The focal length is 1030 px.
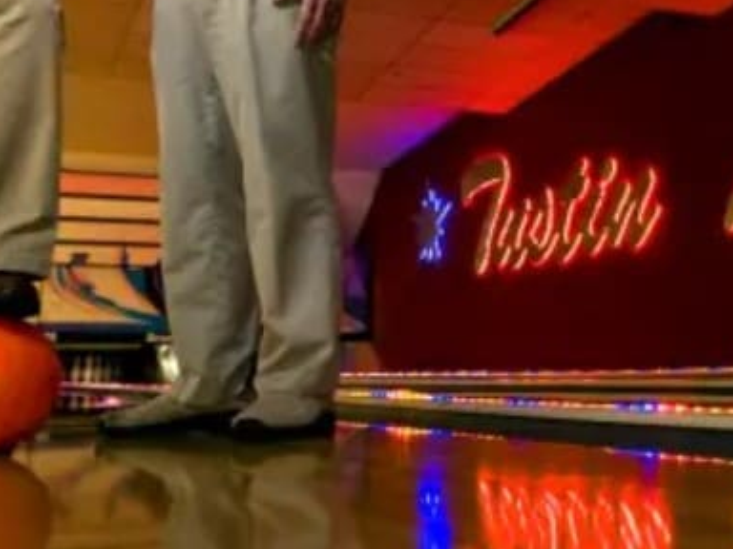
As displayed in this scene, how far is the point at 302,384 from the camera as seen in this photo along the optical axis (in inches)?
70.0

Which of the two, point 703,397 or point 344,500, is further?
point 703,397

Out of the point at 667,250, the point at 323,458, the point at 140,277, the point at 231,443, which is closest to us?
the point at 323,458

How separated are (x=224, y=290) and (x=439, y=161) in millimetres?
9129

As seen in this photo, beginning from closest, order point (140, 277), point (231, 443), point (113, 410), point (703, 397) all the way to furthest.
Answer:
point (231, 443)
point (113, 410)
point (703, 397)
point (140, 277)

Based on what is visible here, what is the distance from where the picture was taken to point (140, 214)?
11.1m

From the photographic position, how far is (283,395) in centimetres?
178

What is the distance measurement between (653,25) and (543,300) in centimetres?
246

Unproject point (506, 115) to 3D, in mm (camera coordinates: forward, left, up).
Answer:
(9718, -1344, 1526)

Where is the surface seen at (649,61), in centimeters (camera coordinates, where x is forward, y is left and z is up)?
(739, -212, 159)

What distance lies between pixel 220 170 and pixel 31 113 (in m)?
0.43

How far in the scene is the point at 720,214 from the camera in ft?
21.0

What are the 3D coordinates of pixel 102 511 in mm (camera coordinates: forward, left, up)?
(1021, 227, -208)

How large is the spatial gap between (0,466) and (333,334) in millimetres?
537

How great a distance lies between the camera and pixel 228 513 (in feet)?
3.24

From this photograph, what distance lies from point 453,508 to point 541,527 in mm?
136

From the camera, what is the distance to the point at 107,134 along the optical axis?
10323 millimetres

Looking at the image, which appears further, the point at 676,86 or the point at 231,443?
the point at 676,86

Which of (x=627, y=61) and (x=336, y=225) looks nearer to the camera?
(x=336, y=225)

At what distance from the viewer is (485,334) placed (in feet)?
31.1

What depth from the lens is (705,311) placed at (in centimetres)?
648

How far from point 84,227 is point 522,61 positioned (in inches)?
195

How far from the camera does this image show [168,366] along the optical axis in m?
11.3
